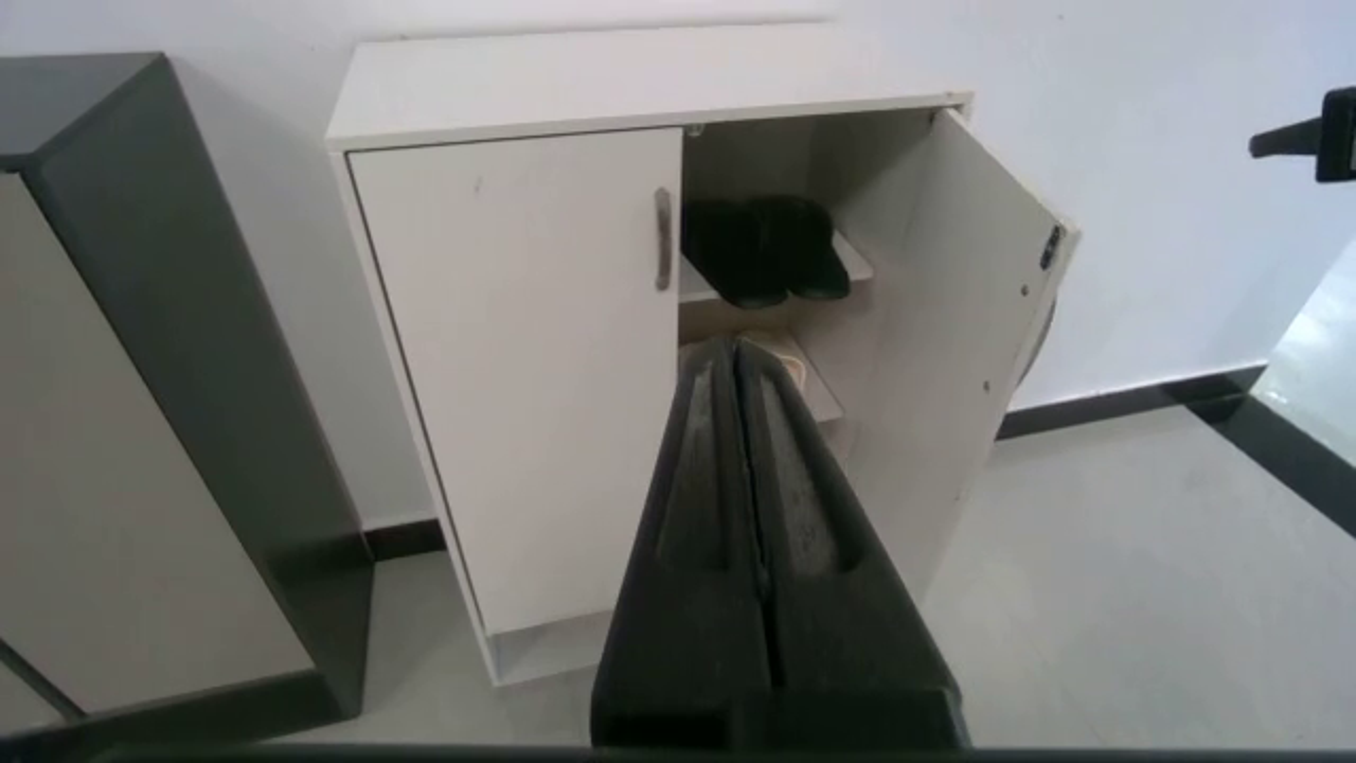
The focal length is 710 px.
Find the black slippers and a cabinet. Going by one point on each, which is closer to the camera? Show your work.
Black slippers: pixel (768, 246), depth: about 70.5 cm
Cabinet: pixel (636, 85), depth: about 53.6 cm
Compare the depths: 53.6 < 70.5
Closer: cabinet
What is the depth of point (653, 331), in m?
0.61
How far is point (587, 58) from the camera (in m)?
0.60
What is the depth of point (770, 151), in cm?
80.4
